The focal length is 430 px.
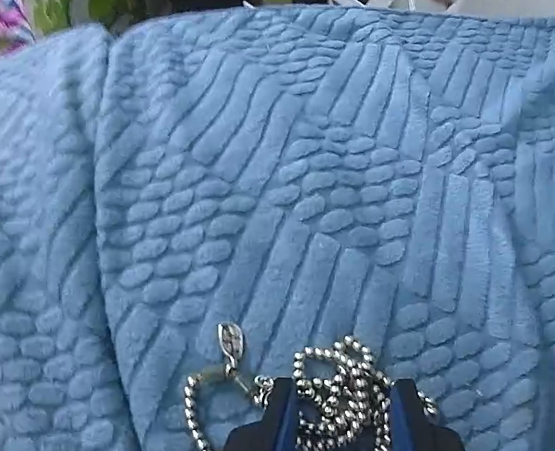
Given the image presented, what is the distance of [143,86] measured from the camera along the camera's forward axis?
0.640ft

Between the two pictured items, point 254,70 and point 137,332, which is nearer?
point 137,332

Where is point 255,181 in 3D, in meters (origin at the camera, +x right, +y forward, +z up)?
(-0.009, 0.169, 0.017)

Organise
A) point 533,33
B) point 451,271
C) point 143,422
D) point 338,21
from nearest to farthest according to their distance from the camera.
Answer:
1. point 143,422
2. point 451,271
3. point 338,21
4. point 533,33

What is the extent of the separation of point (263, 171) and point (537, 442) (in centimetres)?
14.5

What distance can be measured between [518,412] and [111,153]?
187 millimetres

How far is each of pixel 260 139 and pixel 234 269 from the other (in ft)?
0.202

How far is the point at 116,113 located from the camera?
0.183 metres

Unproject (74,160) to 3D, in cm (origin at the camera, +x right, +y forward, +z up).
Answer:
(-8.8, 17.0, 3.0)

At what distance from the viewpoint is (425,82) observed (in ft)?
0.635

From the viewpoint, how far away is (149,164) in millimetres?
171

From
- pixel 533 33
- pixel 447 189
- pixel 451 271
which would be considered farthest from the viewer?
pixel 533 33

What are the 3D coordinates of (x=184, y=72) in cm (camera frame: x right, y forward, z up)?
(-4.7, 20.1, 7.6)

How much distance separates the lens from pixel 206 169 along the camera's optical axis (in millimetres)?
170

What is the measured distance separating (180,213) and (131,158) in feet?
0.118

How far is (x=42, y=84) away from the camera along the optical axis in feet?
0.661

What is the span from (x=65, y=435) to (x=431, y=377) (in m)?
0.124

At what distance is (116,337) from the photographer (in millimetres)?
133

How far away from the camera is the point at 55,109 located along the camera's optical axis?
18.8 centimetres

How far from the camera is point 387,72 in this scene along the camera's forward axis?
0.684 ft

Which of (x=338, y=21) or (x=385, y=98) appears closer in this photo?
(x=385, y=98)

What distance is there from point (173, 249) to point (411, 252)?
3.46 inches

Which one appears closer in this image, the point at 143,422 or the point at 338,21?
the point at 143,422
